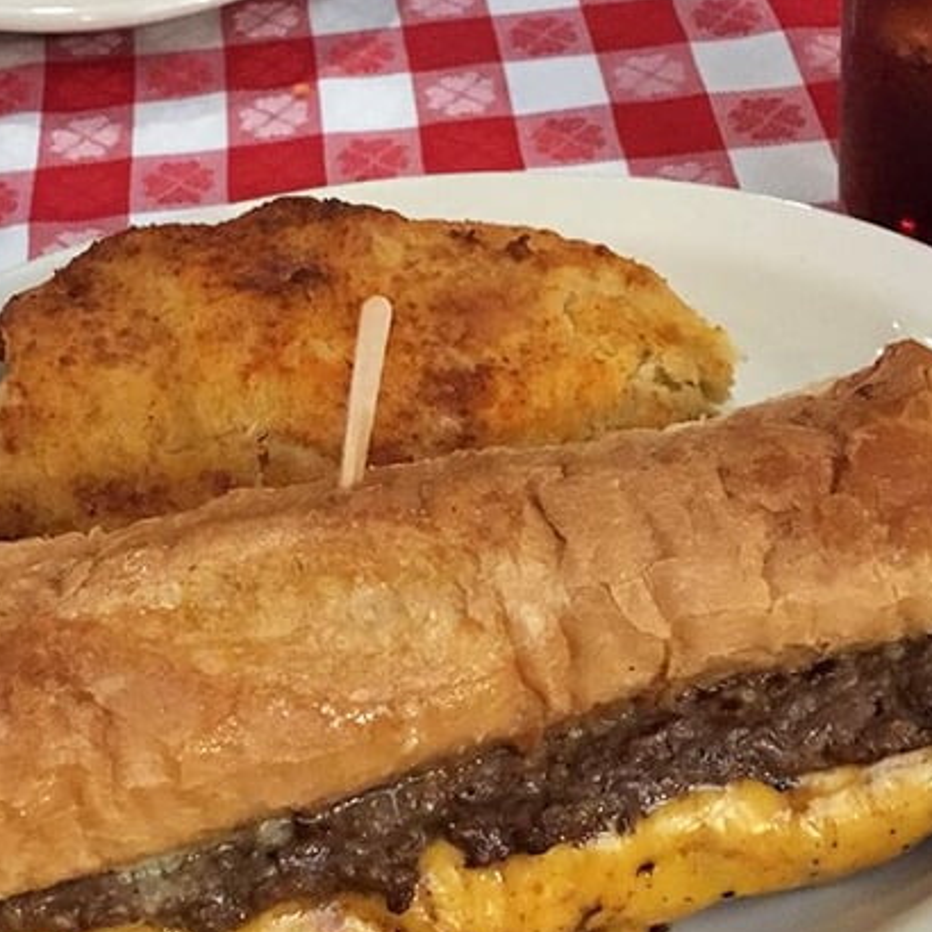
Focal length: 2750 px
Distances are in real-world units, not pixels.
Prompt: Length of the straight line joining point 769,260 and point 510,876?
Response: 18.1cm

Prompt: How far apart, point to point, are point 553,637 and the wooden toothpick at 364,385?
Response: 6.2cm

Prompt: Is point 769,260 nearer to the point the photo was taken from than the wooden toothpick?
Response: no

